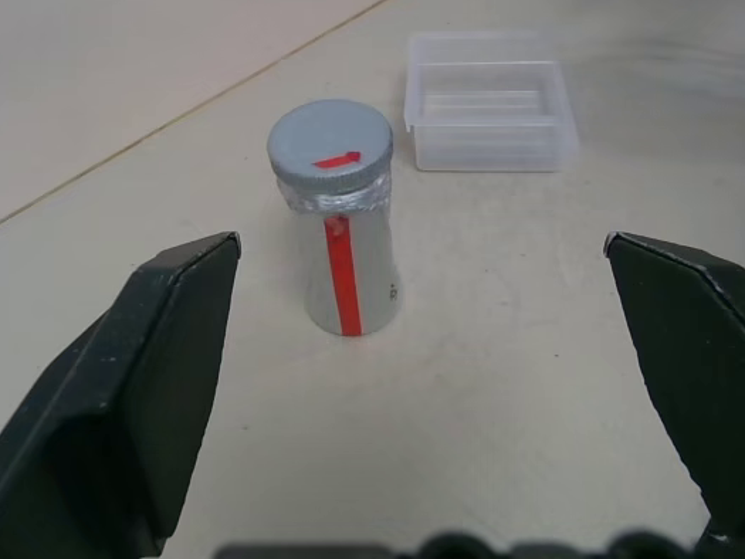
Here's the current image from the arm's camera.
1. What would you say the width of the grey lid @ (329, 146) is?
46 mm
